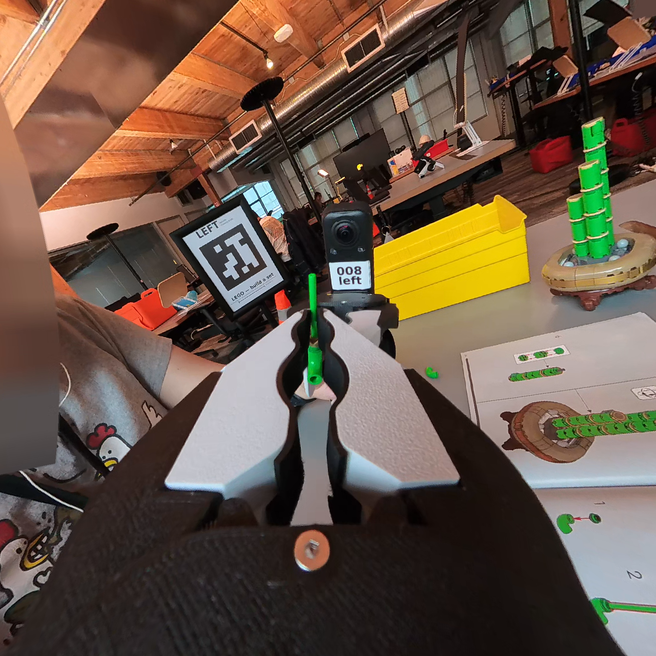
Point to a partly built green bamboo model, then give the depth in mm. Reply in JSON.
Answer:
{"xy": [592, 219], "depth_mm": 339}

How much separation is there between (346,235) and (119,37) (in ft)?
11.846

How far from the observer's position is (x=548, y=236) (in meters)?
0.589

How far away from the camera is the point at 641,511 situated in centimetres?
18.5

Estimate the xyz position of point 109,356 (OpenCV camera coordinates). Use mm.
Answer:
(-304, 41, 410)

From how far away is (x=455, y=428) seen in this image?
0.076 metres

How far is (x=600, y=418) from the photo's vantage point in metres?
0.246

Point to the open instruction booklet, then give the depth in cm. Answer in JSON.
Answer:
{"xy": [582, 415], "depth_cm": 25.5}

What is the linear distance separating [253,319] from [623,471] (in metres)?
2.645

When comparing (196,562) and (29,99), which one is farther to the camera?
(29,99)

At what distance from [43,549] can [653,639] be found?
17.22 inches

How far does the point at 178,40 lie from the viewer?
2451 mm

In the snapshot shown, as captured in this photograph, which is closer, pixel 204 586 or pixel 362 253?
pixel 204 586

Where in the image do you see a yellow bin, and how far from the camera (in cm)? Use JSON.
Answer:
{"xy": [449, 258], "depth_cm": 48.1}

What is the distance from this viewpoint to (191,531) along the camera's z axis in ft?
0.177

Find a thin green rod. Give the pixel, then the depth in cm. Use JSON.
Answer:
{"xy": [311, 289], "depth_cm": 15.0}

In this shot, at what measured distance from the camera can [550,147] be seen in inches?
141.53

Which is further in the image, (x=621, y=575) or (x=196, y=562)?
(x=621, y=575)

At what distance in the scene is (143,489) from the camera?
61 millimetres

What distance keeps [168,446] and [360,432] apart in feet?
0.152

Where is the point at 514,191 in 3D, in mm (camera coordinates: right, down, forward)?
(2168, -1588, 3711)
